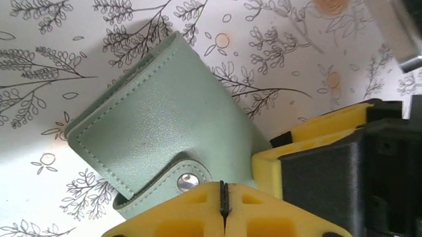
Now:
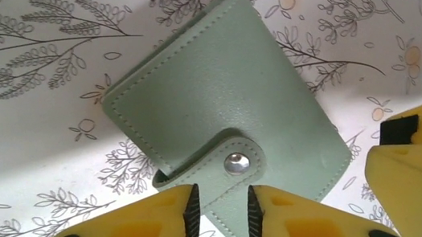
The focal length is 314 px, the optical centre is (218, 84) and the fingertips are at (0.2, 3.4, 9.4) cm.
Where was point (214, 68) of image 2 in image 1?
[165, 101]
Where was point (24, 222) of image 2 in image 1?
out of view
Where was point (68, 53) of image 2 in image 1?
[30, 95]
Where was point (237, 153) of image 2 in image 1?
[188, 173]
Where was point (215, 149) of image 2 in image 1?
[168, 171]
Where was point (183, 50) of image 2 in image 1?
[139, 87]
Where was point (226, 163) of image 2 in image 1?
[178, 182]
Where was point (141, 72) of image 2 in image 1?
[102, 109]
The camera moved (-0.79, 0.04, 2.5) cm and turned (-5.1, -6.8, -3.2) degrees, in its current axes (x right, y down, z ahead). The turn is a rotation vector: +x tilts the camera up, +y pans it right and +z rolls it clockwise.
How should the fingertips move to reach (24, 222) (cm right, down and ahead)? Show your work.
Match in image 1: out of view, so can't triangulate
Depth by eye: about 12.5 cm
Right of the camera = (x - centre x) * depth / focal length = (24 - 218) * 12.5 / 314 = -7.7 cm
Down from the camera = (y - centre y) * depth / focal length = (222 - 84) * 12.5 / 314 = 5.5 cm
Offset = (right, down, depth) - fingertips = (-7.7, 5.5, 12.5) - (0.2, 3.4, 9.4) = (-7.9, 2.1, 3.1) cm
Between the fingers? no
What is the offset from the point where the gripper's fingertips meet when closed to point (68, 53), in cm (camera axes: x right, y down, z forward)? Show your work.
Match in image 1: (30, 95)
Lens distortion: small, but there's too little parallax to triangulate reliably
Depth by eye: about 12.3 cm
Right of the camera = (x - centre x) * depth / focal length = (68 - 218) * 12.3 / 314 = -5.9 cm
Down from the camera = (y - centre y) * depth / focal length = (53 - 84) * 12.3 / 314 = -1.2 cm
Offset = (right, down, depth) - fingertips = (-5.9, -1.2, 12.3) - (0.2, 3.4, 9.4) = (-6.1, -4.6, 2.9) cm
Between the fingers? no
